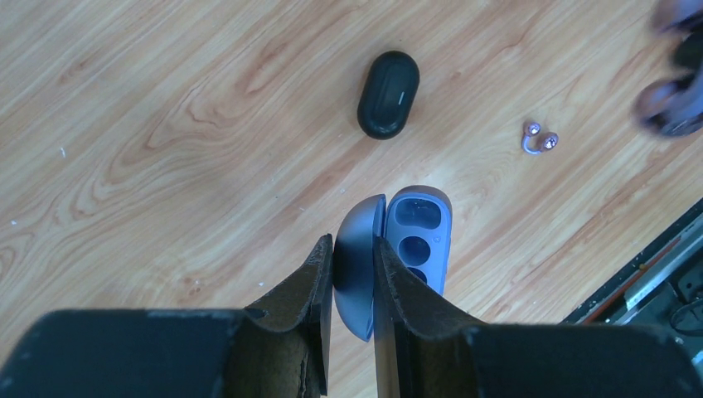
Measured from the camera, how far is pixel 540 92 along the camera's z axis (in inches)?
12.22

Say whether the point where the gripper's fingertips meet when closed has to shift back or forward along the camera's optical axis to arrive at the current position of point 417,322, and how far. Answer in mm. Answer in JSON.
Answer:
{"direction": "back", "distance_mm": 81}

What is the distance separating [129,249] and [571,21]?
1.343 ft

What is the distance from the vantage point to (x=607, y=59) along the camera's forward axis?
0.315 m

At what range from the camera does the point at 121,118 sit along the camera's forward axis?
0.852 feet

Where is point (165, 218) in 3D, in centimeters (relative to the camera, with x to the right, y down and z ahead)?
(-15.0, 1.3, 27.8)

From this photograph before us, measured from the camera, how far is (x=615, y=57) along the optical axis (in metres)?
0.316

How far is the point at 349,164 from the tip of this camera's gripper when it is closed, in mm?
153

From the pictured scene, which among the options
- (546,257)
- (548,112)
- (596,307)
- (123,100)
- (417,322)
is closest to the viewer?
(417,322)

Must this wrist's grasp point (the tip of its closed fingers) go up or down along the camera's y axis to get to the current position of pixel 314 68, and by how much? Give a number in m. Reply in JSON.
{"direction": "up", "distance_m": 0.121}

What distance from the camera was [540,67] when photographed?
1.003 ft

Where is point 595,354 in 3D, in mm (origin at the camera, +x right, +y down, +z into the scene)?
(22, 14, 32)

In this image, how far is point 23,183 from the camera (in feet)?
0.843

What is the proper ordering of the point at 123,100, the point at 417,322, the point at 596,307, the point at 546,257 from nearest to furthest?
the point at 417,322, the point at 123,100, the point at 546,257, the point at 596,307

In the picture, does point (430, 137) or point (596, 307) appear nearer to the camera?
point (430, 137)

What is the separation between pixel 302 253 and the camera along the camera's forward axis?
11.89 inches

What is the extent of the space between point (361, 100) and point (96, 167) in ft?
0.665

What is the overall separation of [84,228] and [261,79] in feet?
0.578

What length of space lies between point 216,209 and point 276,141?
72 mm

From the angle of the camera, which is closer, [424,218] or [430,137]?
[424,218]

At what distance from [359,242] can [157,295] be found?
23.5cm

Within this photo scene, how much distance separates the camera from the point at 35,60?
0.800 ft

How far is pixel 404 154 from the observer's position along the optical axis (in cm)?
30.1

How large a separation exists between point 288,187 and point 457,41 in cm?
18.2

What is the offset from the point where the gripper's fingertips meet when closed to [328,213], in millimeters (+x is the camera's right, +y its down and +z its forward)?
(-23, -8, 150)

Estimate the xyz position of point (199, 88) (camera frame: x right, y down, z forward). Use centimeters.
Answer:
(-11.8, -8.5, 26.5)

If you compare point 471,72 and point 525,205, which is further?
point 525,205
